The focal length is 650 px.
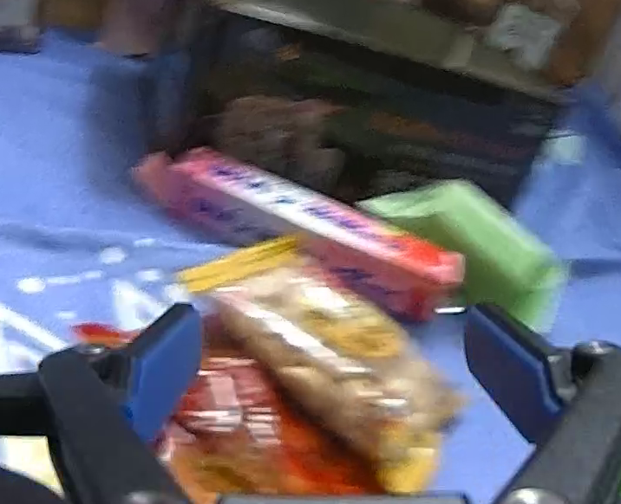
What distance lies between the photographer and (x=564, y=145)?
1.667 ft

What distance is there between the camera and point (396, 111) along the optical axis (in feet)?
0.92

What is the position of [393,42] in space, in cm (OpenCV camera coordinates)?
(3.9, -9.9, 29.4)

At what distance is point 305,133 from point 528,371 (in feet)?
0.62

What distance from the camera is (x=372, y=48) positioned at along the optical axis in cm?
25.9

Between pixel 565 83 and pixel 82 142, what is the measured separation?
53.8cm

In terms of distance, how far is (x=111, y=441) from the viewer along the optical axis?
0.252ft

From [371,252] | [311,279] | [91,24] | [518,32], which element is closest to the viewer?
[311,279]

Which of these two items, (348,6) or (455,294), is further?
(348,6)

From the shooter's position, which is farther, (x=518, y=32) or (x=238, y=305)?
(x=518, y=32)

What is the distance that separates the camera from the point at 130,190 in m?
0.26

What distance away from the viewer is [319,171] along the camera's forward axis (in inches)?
11.40

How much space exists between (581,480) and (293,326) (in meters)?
0.13

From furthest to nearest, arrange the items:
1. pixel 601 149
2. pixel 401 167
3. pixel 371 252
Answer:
1. pixel 601 149
2. pixel 401 167
3. pixel 371 252

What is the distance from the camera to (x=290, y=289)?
0.680 feet

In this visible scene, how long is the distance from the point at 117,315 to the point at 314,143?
0.408 feet

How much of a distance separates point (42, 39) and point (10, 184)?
0.15 meters

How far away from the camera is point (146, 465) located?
0.07 m

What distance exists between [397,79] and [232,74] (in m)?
0.07

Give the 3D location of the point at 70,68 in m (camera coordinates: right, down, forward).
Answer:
(-0.131, -0.096, 0.323)

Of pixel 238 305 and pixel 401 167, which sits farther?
pixel 401 167

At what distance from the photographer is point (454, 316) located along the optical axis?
265mm

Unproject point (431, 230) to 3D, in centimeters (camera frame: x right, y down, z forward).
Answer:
(5.0, -0.8, 26.3)
